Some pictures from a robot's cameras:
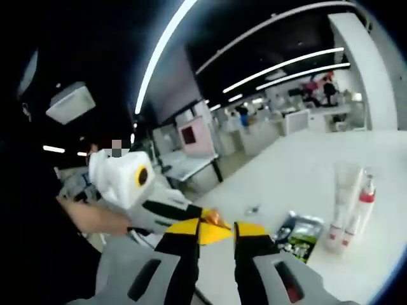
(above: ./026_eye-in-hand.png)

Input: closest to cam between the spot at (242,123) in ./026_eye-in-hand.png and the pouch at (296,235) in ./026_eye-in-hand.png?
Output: The pouch at (296,235) in ./026_eye-in-hand.png.
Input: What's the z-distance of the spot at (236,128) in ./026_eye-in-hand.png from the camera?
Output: I'd estimate 305.5 cm.
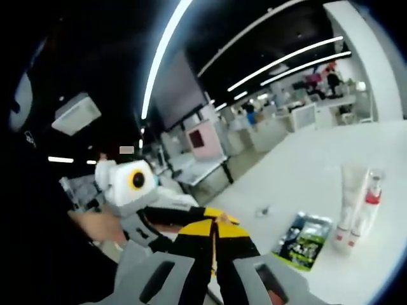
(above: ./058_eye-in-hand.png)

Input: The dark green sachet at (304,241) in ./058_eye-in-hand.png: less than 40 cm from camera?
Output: yes
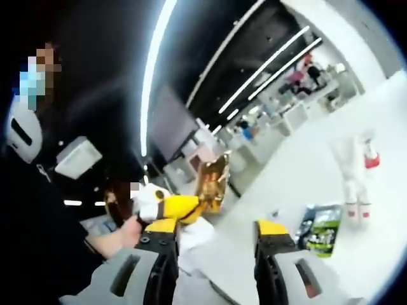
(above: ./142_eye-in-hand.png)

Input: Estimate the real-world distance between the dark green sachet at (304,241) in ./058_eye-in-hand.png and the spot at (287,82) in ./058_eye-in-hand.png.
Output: approx 441.9 cm
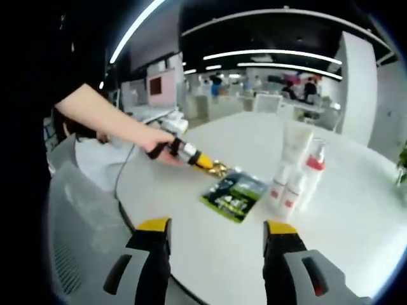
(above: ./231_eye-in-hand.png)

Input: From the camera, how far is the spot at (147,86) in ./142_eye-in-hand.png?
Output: 179.2 cm from the camera.
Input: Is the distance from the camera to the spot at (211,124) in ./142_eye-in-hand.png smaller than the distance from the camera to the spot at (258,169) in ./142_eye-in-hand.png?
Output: no
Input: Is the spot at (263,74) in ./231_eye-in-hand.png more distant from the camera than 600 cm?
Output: no
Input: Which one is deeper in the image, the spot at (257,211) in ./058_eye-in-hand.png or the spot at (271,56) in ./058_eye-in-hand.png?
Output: Probably the spot at (271,56) in ./058_eye-in-hand.png.
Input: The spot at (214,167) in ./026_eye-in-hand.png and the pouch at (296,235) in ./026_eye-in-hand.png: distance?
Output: About 73.9 cm apart.
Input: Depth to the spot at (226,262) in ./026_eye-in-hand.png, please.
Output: 25.6 cm.
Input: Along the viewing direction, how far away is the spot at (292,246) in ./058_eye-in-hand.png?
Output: Looks like 22.6 cm.
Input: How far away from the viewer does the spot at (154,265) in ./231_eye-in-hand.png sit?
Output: Depth: 5.4 cm.
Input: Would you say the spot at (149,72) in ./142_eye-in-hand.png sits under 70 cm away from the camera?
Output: no
